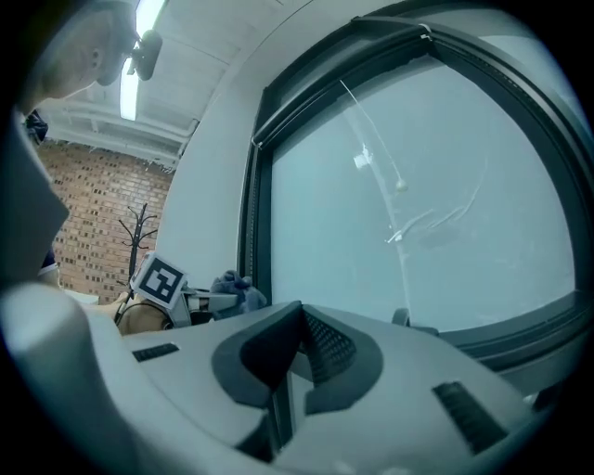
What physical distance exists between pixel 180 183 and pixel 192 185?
43mm

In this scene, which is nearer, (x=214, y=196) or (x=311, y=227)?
(x=311, y=227)

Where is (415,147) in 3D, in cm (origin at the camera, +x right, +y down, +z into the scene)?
(25.3, -19.1, 21.8)

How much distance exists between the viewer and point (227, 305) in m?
0.238

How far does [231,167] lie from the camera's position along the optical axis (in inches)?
20.96

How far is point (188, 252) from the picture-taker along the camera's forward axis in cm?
36.4

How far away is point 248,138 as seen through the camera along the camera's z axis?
625 millimetres

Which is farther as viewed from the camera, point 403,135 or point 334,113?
point 334,113

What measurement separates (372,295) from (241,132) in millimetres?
869

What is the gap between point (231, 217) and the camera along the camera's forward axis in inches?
19.46

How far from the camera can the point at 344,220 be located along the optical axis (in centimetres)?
31.9

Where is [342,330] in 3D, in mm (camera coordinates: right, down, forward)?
(24, 50, 64)

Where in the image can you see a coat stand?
(140, 227)

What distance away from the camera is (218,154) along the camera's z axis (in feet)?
1.636

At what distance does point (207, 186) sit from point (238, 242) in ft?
0.779

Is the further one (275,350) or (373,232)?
(373,232)

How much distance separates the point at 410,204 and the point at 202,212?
1.891 ft

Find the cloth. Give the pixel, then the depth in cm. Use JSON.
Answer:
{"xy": [238, 290], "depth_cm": 26.7}

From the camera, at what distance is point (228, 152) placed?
1.753 feet
